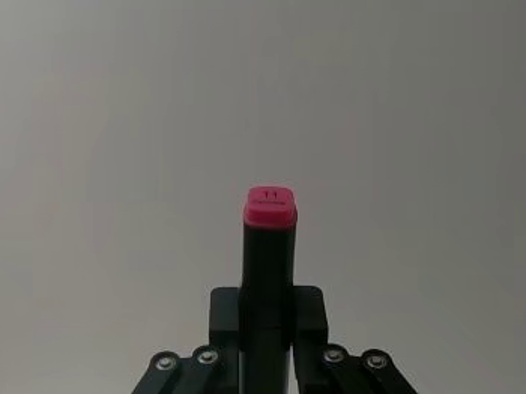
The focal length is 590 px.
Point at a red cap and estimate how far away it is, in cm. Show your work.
Position in the image: (271, 206)
Endpoints: (245, 208), (295, 208)
Span in the image = 295 - 245 = 50 px
True span ≈ 1.3 cm
Depth = focal length * true span / span in the image = 590 * 1.3 / 50 = 15.3 cm
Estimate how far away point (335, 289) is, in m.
0.430
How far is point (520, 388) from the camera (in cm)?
39.2
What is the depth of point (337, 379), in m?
0.144
